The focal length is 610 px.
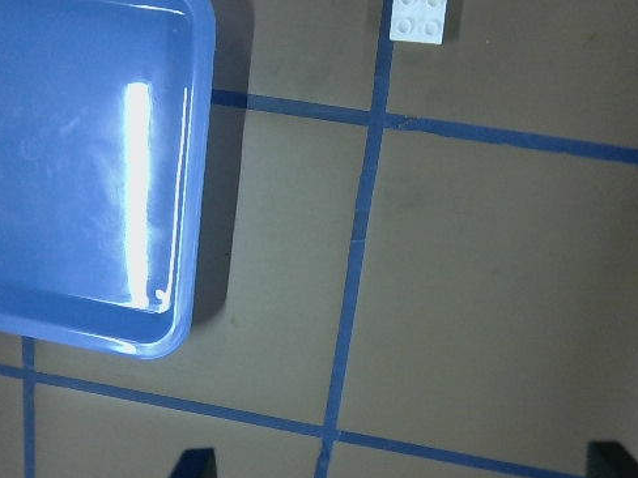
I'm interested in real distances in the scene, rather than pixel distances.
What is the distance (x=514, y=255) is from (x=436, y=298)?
0.062 metres

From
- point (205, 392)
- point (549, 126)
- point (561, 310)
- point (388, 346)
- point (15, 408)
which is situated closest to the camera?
point (549, 126)

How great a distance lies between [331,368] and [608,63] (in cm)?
28.0

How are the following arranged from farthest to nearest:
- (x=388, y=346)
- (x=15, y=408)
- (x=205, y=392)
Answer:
(x=15, y=408)
(x=205, y=392)
(x=388, y=346)

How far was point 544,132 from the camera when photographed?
0.383 m

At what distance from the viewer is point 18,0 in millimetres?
421

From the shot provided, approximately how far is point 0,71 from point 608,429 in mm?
500

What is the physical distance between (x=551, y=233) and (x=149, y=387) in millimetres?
323

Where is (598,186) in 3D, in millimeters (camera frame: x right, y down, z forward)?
(181, -34, 385)

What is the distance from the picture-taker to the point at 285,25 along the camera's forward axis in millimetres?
395

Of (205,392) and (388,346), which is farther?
(205,392)

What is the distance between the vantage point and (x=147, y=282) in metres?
0.459

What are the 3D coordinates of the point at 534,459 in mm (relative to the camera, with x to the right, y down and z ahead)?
(160, 164, 443)

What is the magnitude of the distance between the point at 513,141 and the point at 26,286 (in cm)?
37.4

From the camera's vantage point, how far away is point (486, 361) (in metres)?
0.430

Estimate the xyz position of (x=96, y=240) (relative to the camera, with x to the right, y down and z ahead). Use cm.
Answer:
(-16.4, 0.1, 45.8)

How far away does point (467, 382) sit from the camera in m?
0.436

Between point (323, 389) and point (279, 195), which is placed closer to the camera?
point (279, 195)

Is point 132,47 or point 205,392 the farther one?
point 205,392

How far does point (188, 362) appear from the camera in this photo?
1.549 ft

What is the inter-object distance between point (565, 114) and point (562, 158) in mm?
28

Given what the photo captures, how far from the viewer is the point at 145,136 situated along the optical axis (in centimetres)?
43.0

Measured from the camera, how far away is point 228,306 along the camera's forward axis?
45.4 centimetres
